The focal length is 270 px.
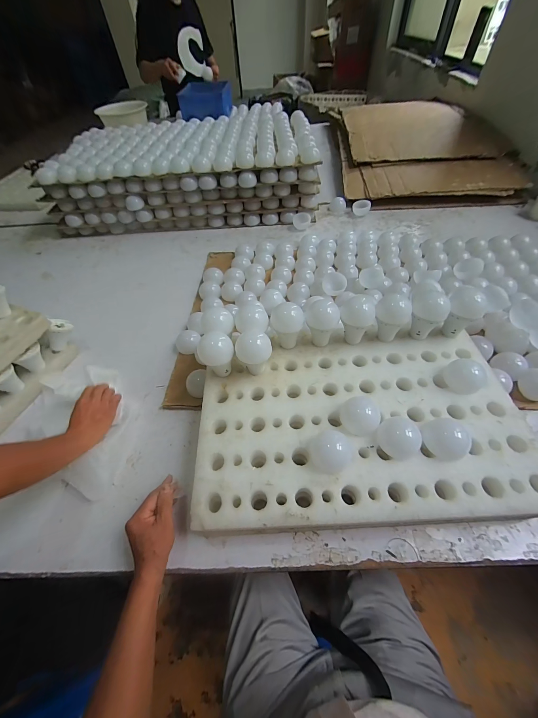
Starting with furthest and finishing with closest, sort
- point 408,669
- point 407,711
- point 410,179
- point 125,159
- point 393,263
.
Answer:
point 410,179 > point 125,159 > point 393,263 > point 408,669 > point 407,711

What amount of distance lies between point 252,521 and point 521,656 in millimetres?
1194

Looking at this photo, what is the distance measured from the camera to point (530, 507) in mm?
388

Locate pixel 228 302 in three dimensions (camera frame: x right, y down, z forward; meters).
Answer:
(-0.119, -0.166, 0.794)

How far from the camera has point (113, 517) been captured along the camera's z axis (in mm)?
478

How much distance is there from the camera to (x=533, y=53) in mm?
1061

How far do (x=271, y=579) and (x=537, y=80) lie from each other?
1.90m

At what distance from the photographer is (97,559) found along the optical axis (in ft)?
1.45

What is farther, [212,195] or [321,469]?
[212,195]

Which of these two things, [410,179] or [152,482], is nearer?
[152,482]

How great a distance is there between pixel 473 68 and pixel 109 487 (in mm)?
2554

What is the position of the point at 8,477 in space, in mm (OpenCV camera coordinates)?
(-329, 149, 341)

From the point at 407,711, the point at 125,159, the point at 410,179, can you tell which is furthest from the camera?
the point at 410,179

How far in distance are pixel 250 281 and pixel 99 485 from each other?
0.62m

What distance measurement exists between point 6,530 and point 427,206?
1528mm

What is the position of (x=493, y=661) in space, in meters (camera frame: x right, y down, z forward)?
(0.739, 0.997, 0.889)

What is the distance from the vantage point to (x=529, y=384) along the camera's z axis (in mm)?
566

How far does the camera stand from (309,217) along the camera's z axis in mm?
1001

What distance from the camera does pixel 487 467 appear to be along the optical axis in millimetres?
423

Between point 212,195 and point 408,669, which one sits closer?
point 408,669

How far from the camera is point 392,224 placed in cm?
100.6

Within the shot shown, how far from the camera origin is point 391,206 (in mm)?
1060

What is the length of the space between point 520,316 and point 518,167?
3.019 feet
